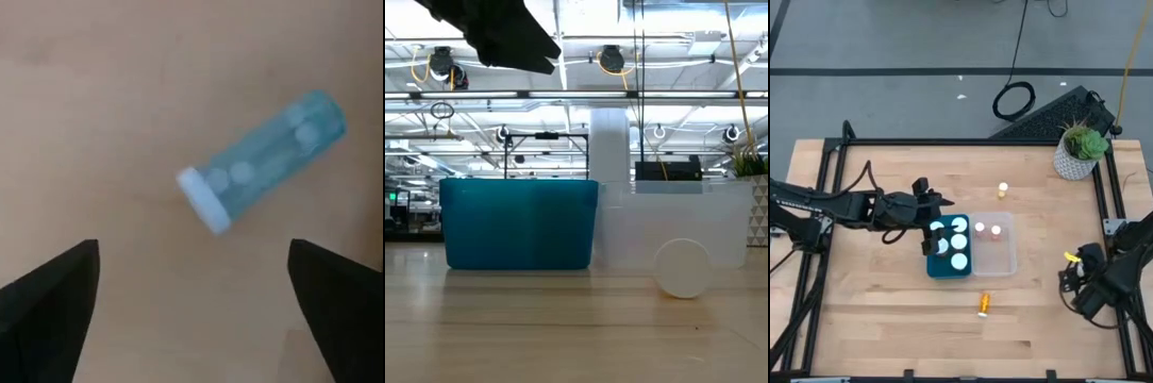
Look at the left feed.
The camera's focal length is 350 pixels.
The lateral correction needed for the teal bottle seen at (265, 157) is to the right.
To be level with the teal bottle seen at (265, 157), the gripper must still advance 1.6 inches.
